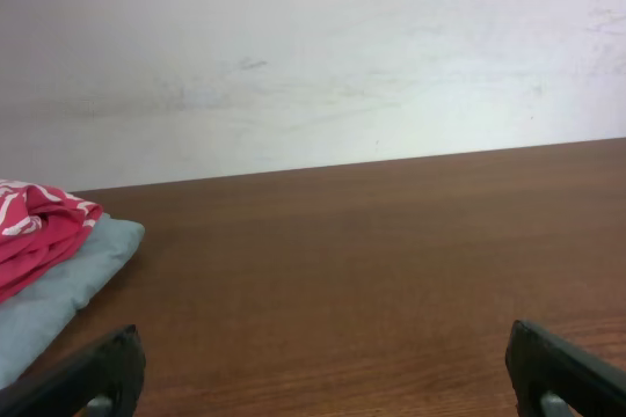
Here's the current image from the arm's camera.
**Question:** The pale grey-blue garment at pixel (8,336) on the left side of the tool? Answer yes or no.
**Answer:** yes

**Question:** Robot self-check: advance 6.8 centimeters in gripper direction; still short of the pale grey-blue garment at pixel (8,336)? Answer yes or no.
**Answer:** yes

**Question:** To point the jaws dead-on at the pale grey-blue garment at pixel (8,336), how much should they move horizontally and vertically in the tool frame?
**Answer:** left 24.5 centimeters / down 14.1 centimeters

